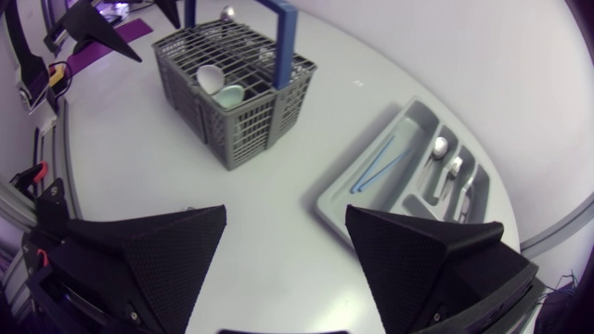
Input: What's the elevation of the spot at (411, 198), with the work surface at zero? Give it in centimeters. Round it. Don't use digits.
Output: four centimetres
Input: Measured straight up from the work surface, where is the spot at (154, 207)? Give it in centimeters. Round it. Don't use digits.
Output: zero centimetres
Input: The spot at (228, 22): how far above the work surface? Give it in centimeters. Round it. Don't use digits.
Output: twelve centimetres
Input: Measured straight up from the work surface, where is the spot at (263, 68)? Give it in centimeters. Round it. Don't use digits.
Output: twelve centimetres
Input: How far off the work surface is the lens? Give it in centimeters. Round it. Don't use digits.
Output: twenty-six centimetres
